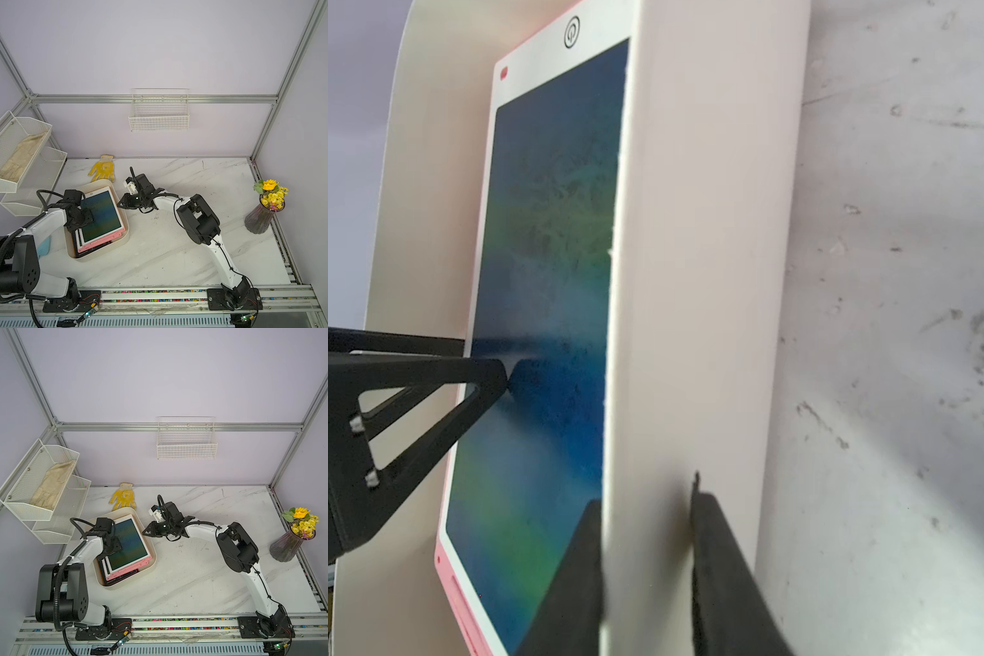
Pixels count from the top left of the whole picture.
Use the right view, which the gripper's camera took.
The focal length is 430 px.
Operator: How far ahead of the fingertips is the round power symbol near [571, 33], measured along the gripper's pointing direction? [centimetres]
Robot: 14.5
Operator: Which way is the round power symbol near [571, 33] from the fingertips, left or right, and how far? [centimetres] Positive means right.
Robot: -3.3
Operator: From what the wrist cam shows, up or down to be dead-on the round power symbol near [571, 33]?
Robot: up
